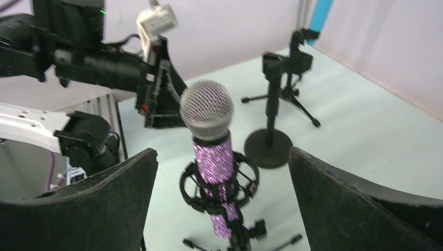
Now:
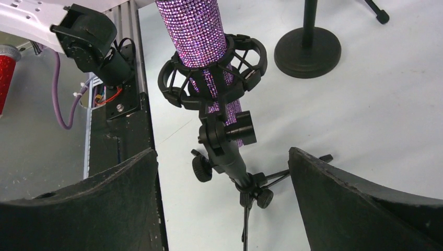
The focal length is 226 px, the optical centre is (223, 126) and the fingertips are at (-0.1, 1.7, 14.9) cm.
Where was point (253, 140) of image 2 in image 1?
[264, 237]
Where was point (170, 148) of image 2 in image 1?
[160, 240]
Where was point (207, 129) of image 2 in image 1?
[237, 234]
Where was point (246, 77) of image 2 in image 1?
[250, 188]
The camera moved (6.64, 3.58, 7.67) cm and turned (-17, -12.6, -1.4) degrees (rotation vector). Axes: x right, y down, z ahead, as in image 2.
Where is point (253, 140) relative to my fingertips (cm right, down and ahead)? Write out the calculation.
In image 1: (264, 237)
Lens distortion: small
Corrected for the turn = (264, 237) rotated by (17, 12.6, 1.4) degrees = (310, 168)
Shift in x = 310 - 253 = 57 px
Pixels from centre = 310 - 223 = 87 px
Depth = (focal length · move right - pixels from centre · move ahead) / shift = (226 · 6.64 - 87 · 7.67) / 57 = (1500.64 - 667.29) / 57 = 833.35 / 57 = 14.6 cm
Right of the camera = (x - centre x) · depth / focal length = (253 - 223) · 14.6 / 226 = 1.9 cm
Down from the camera = (y - centre y) · depth / focal length = (140 - 126) · 14.6 / 226 = 0.9 cm
Offset = (right, down, depth) - fingertips = (1.9, 0.9, 14.6) - (-0.1, 1.7, 14.9) = (2.0, -0.8, -0.3) cm
Between the fingers? maybe
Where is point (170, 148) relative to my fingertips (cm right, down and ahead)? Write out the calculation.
In image 1: (160, 240)
Lens distortion: small
Corrected for the turn = (160, 240) rotated by (17, 12.6, 1.4) degrees = (213, 162)
Shift in x = 213 - 170 = 43 px
Pixels from centre = 213 - 223 = -10 px
Depth = (focal length · move right - pixels from centre · move ahead) / shift = (226 · 6.64 - (-10) · 7.67) / 43 = (1500.64 - (-76.7)) / 43 = 1577.34 / 43 = 36.7 cm
Right of the camera = (x - centre x) · depth / focal length = (170 - 223) · 36.7 / 226 = -8.6 cm
Down from the camera = (y - centre y) · depth / focal length = (148 - 126) · 36.7 / 226 = 3.6 cm
Offset = (right, down, depth) - fingertips = (-8.6, 3.6, 36.7) - (-0.1, 1.7, 14.9) = (-8.5, 1.9, 21.8) cm
Between the fingers? no
